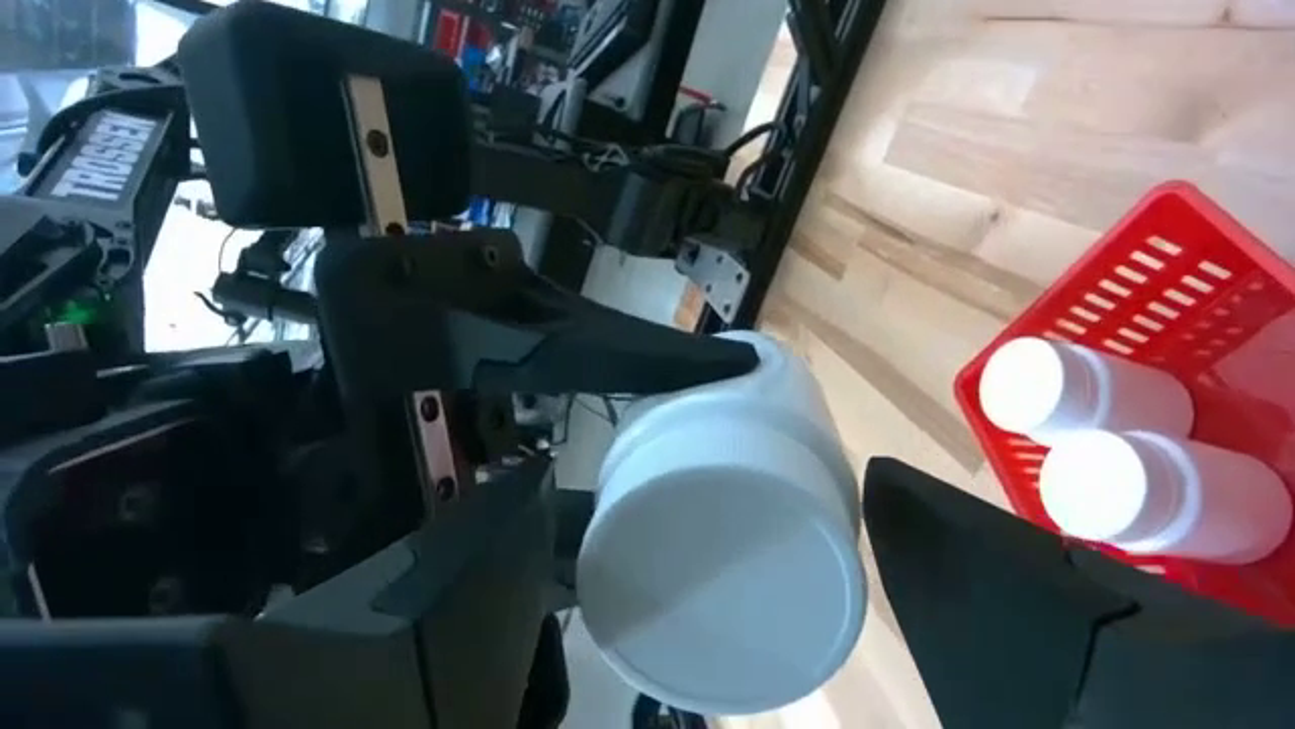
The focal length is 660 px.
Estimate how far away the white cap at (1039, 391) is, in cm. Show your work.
Actual span: about 3.4 cm
Edge pixels: (1025, 433), (1057, 343)
Span in the image = sqrt((1057 - 1025)^2 + (433 - 343)^2) = 96 px
Distance from the camera = focal length * actual span / span in the image = 660 * 3.4 / 96 = 23.4 cm
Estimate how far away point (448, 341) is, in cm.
13.0
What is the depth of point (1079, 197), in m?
0.315
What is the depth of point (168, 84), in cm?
32.4
